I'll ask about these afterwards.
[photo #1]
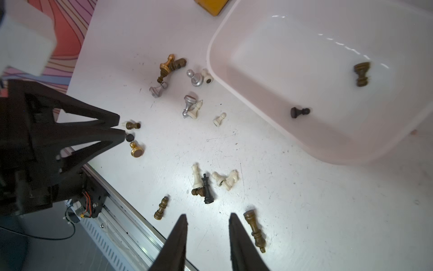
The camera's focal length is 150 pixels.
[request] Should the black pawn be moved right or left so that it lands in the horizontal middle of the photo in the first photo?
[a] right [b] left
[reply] [b]
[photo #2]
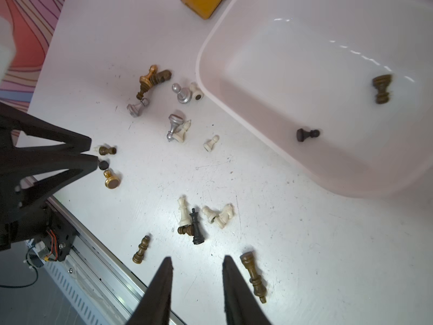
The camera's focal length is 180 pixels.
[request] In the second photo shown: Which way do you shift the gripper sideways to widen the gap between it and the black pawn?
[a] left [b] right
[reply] [a]
